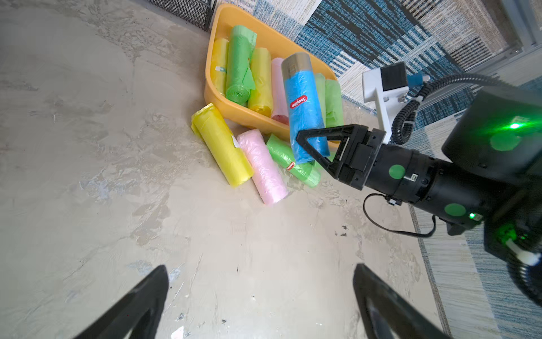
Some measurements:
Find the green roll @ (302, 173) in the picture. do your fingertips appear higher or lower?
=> Lower.
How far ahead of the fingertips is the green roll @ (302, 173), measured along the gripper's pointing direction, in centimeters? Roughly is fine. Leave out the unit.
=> 29
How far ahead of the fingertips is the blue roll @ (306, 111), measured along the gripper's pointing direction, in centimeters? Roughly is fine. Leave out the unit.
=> 23
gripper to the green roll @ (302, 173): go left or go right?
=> right
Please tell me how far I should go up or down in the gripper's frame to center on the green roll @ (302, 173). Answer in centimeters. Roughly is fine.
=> 11 down
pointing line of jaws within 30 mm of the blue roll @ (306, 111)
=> Nope.
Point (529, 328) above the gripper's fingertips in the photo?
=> Nope.
